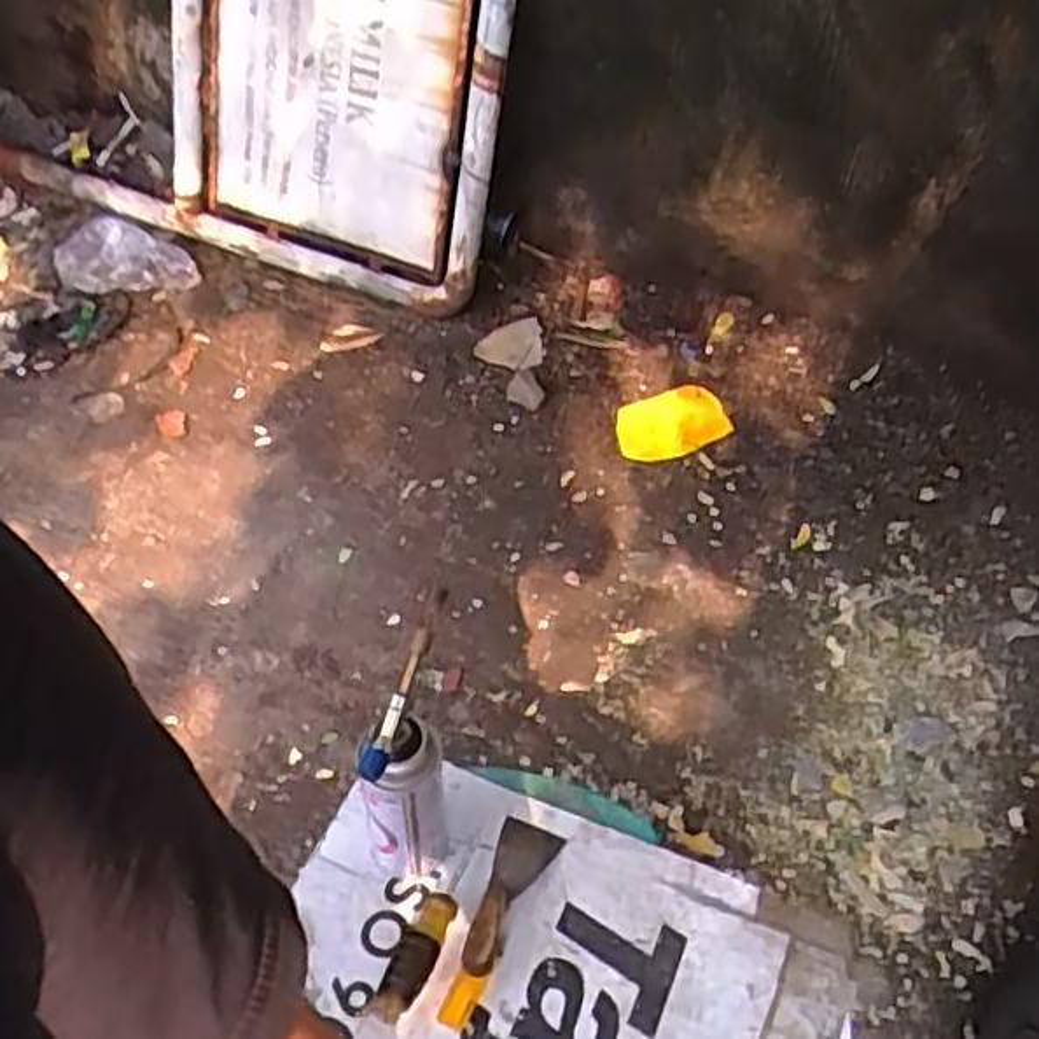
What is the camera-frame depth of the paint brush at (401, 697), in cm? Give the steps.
Edge pixels: (447, 593), (364, 780)
True size across the line of sight ~ 15.3 cm
Size in pixels = sqrt((447 - 364)**2 + (780 - 593)**2) = 205 px
Focal length ~ 1050 px
Distance from the camera = focal length * true size / size in pixels = 1050 * 15.3 / 205 = 78.4 cm
